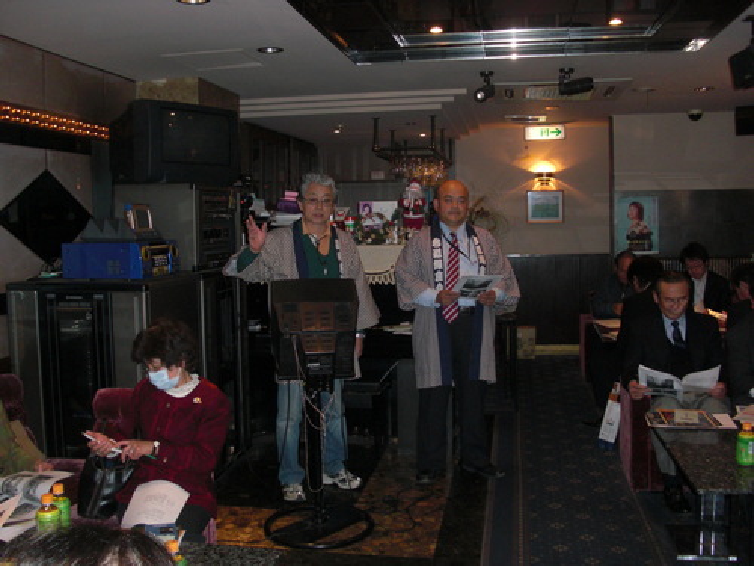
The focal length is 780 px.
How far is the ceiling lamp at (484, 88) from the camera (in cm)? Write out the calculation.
Edge pixels: (483, 70), (483, 102)
Physical span: about 20.4 cm
Apparent span = 102 - 70 = 32 px
Depth = focal length * physical span / apparent span = 780 * 20.4 / 32 = 497.2 cm
